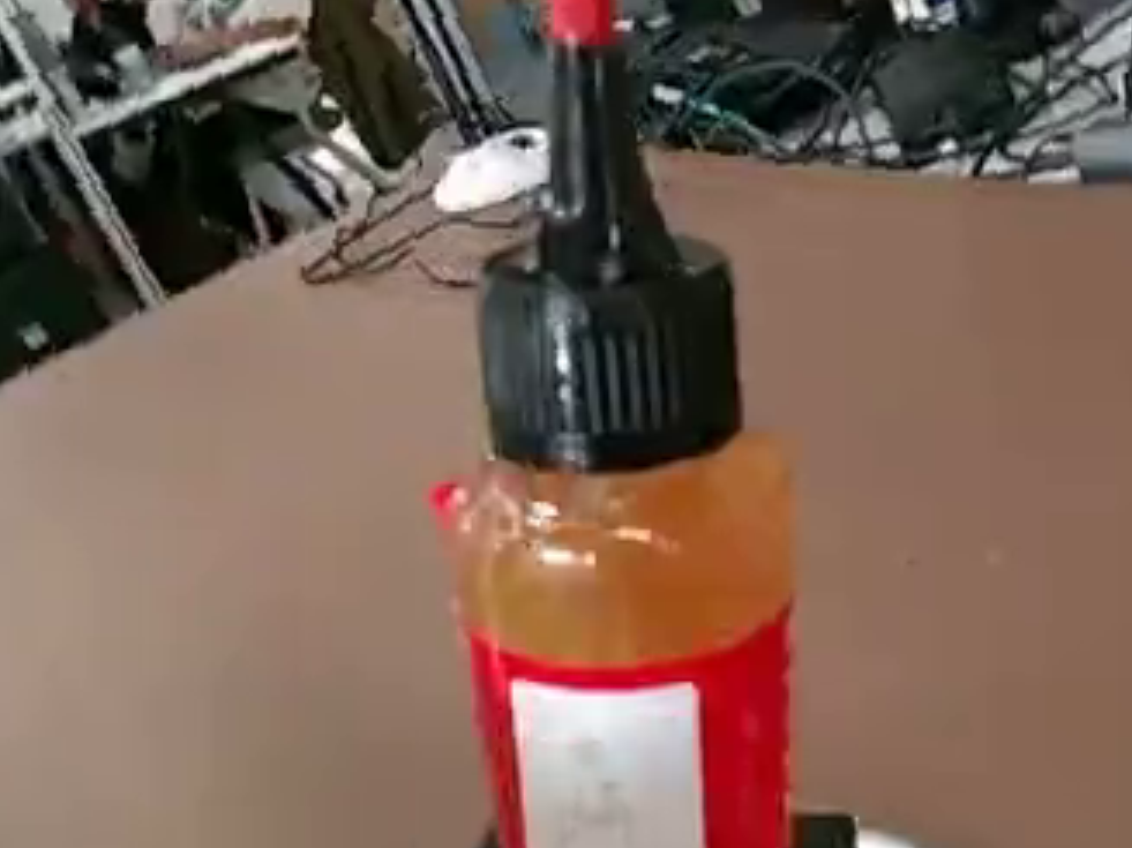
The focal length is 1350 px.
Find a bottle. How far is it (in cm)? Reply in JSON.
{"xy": [621, 541], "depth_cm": 10.6}
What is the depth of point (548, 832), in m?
0.115
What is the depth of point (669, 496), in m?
0.107
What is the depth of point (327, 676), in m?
0.527
